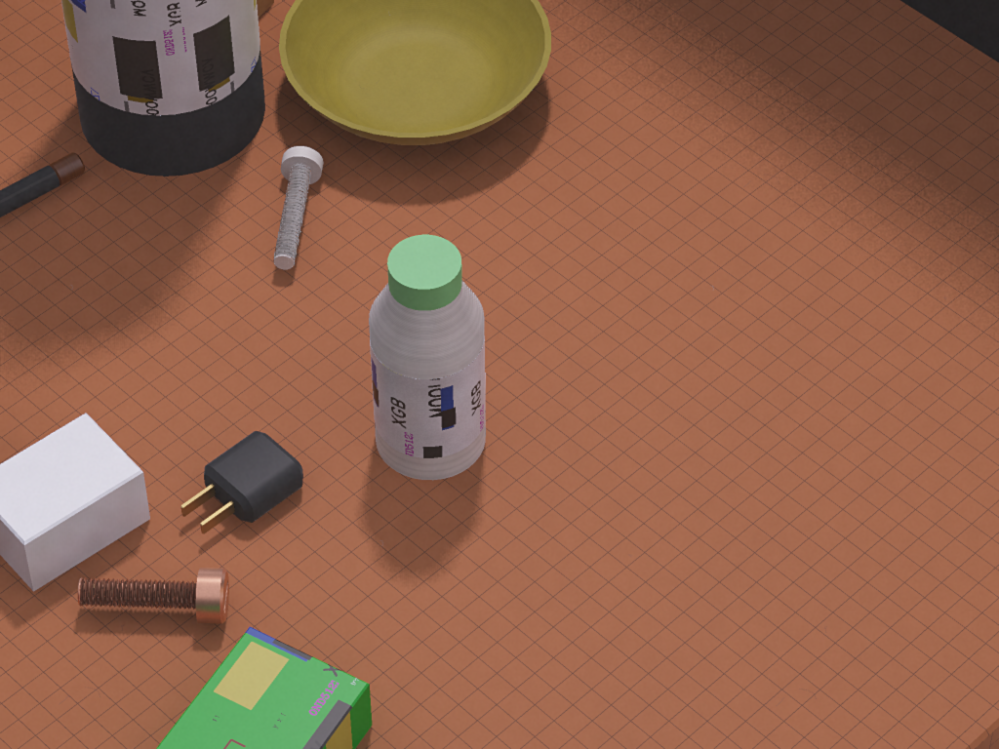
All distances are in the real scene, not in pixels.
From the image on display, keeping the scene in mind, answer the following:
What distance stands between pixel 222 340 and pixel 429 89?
0.179 meters

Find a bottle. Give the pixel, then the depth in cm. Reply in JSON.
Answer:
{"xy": [427, 363], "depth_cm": 125.1}

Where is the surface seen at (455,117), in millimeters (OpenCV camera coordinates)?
(-21, -121, 1445)

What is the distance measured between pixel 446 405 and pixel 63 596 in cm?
17.7

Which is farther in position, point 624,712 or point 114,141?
point 114,141

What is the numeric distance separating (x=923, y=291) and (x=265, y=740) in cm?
38.4

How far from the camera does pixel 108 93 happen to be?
1.394 m

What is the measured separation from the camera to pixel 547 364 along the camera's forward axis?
53.20 inches

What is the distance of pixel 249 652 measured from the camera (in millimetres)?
1214

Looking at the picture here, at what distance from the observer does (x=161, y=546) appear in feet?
4.223

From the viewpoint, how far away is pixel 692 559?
128.1 centimetres

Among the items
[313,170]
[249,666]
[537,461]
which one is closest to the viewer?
[249,666]

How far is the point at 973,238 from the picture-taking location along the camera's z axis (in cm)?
139.9

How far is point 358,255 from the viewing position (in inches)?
54.88

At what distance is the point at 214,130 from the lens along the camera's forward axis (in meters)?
1.413

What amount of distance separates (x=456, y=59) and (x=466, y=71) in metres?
0.010

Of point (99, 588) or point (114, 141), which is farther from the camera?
point (114, 141)

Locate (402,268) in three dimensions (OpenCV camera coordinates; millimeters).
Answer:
(-39, -43, 1237)

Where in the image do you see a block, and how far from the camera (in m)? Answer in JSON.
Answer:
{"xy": [67, 500], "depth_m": 1.260}
